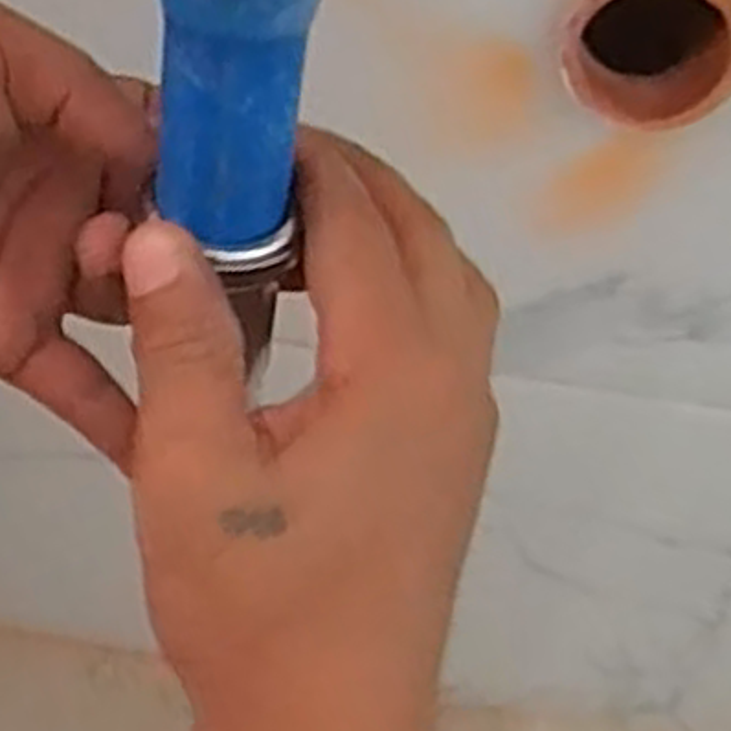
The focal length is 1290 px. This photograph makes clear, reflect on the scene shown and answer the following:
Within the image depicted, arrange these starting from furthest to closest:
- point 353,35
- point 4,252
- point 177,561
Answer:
point 353,35 > point 4,252 > point 177,561

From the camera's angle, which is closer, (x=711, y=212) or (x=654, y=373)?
(x=711, y=212)

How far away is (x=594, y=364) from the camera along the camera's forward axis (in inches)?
22.27

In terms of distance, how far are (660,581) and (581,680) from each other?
10.3 cm

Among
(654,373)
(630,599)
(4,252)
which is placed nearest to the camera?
(4,252)

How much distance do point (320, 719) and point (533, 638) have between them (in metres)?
0.453

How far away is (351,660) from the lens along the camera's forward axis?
26.9 cm

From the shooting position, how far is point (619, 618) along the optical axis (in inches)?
27.03

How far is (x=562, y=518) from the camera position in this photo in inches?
24.79

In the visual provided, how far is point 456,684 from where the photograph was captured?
2.397 feet

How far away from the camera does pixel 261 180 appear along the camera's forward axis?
28.7 cm

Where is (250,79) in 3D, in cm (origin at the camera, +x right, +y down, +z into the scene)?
(-2.4, -6.0, 26.7)

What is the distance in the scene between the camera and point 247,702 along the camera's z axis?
0.882 feet

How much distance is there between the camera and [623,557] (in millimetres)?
646

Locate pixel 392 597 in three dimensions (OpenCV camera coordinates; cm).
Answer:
(0.5, 4.8, 27.4)

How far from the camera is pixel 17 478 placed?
0.641m

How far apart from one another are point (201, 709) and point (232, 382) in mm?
69

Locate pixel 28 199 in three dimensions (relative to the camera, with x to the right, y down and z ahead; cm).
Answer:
(-8.8, -4.3, 32.8)

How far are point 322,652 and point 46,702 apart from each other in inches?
18.68

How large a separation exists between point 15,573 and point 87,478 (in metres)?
0.093

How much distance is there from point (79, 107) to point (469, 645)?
47.9cm

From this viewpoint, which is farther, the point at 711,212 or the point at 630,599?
the point at 630,599

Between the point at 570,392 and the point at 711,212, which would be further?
the point at 570,392
